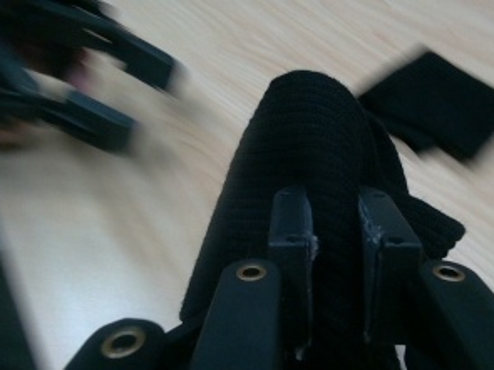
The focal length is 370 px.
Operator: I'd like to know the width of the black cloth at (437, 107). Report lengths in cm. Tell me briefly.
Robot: Just about 8.7 cm.
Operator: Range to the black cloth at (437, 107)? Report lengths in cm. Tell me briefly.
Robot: 25.7 cm or so.
